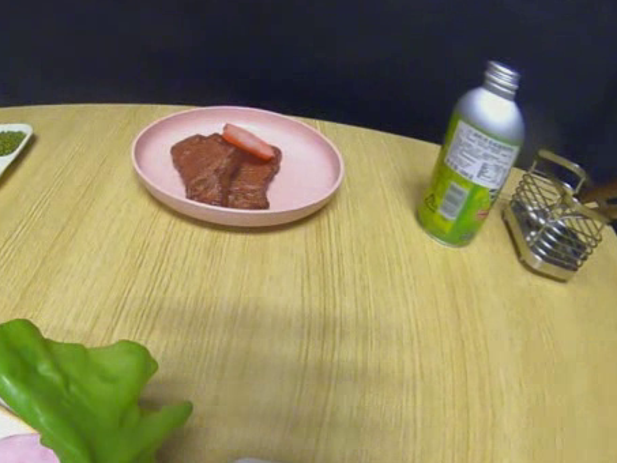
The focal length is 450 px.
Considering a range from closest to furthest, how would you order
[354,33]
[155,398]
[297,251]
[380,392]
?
[155,398] → [380,392] → [297,251] → [354,33]

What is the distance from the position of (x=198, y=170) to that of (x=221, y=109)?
0.491 feet

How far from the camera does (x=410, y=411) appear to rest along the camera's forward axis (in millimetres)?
271

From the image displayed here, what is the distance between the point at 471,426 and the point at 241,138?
33.9 centimetres

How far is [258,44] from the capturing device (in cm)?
57.8

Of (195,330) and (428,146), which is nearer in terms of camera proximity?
(195,330)

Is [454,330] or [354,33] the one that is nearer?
[454,330]

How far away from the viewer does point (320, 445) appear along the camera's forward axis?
24.2 cm

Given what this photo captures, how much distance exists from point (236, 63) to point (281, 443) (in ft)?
1.829

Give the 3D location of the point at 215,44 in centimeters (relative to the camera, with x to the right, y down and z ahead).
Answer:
(-9.7, -30.8, 58.3)

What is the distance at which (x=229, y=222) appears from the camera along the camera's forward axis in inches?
14.21

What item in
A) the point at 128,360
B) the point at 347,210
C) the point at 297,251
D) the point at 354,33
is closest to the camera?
the point at 128,360

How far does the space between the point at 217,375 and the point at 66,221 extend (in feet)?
0.716

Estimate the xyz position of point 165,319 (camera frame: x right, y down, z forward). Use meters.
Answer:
(-0.098, 0.070, 0.292)

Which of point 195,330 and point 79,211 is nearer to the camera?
point 195,330

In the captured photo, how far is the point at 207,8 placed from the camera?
1.783 feet

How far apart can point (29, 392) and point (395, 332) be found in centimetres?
25.7

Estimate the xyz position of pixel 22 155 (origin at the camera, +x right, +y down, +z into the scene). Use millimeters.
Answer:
(-317, -118, 441)

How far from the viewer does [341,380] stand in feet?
0.919

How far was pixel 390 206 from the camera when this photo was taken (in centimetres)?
43.5

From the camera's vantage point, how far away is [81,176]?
0.417 meters

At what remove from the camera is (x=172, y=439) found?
8.84 inches

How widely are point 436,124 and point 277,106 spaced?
0.234m
